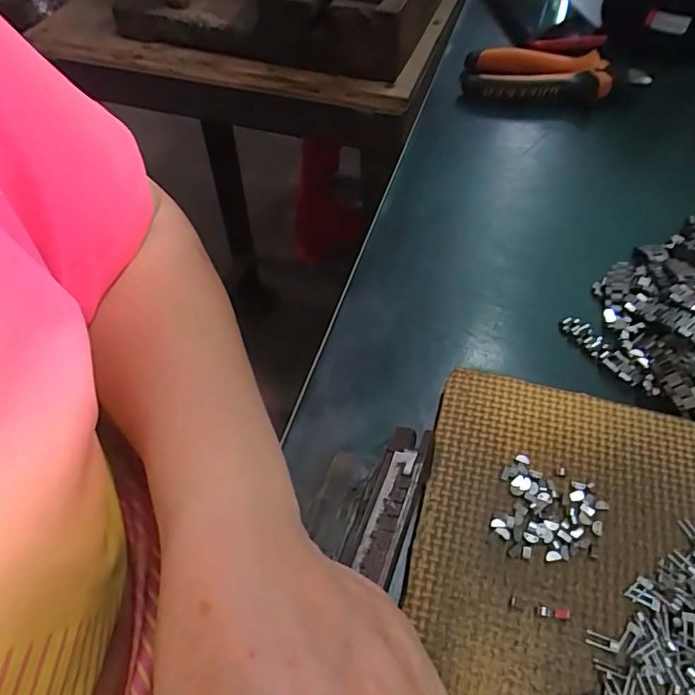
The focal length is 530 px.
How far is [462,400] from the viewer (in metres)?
0.278

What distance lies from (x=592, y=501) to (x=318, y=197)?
1124mm

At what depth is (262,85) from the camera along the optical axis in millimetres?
507

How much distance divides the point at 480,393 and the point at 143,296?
0.176 meters

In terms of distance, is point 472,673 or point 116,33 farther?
point 116,33

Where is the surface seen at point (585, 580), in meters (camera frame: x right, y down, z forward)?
(0.101, 0.099, 0.226)

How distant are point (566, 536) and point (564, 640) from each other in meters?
0.041

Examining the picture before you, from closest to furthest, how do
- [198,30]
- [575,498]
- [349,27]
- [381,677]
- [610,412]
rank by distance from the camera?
[381,677]
[575,498]
[610,412]
[349,27]
[198,30]

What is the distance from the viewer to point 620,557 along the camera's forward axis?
0.232m

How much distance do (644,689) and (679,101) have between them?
0.452m

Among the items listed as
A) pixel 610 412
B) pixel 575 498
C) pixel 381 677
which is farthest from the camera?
pixel 610 412

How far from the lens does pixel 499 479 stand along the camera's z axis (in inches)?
9.87

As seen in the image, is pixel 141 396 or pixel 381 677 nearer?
pixel 381 677

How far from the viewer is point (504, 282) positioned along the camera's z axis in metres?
0.338

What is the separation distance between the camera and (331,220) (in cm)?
131.3

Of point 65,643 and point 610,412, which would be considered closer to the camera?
point 65,643

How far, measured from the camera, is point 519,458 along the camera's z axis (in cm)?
25.4

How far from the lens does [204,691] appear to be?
150mm

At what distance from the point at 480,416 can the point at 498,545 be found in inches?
2.52

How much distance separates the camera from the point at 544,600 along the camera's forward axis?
22.3 cm

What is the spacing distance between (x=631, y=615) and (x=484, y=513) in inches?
2.67

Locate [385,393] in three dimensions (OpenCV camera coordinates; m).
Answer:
(0.021, 0.025, 0.290)

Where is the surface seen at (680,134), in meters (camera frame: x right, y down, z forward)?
(0.287, -0.183, 0.459)
